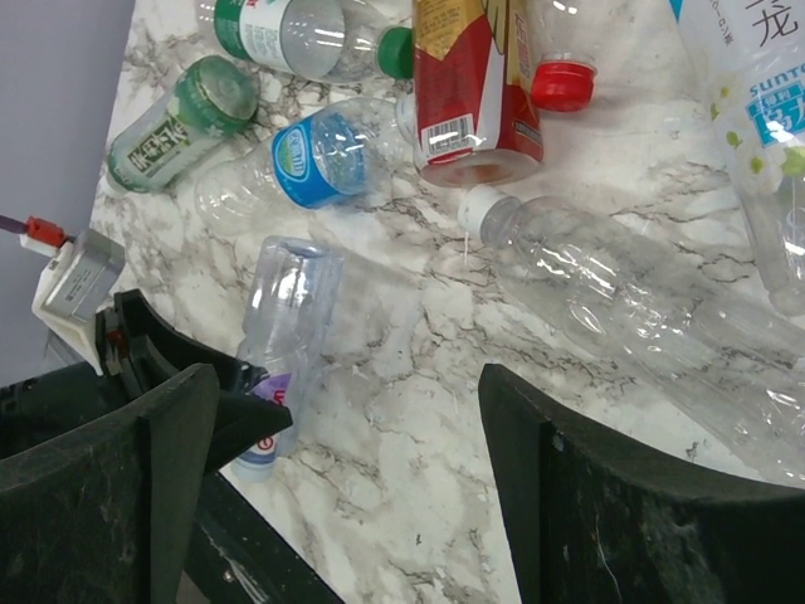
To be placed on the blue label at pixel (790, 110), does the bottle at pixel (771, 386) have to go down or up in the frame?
Up.

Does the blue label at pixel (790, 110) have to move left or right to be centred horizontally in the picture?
Left.

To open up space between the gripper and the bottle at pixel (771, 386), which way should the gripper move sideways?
Left.

